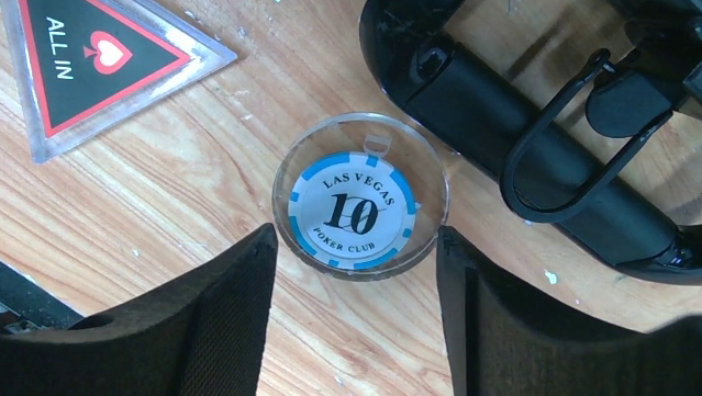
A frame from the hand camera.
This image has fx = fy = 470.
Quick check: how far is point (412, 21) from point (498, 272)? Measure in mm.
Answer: 61 mm.
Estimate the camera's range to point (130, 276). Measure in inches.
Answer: 7 in.
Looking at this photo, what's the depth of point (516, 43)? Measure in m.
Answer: 0.14 m.
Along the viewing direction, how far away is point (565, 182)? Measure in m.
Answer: 0.13 m.
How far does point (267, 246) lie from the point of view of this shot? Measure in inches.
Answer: 5 in.
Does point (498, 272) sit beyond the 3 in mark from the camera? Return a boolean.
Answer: True
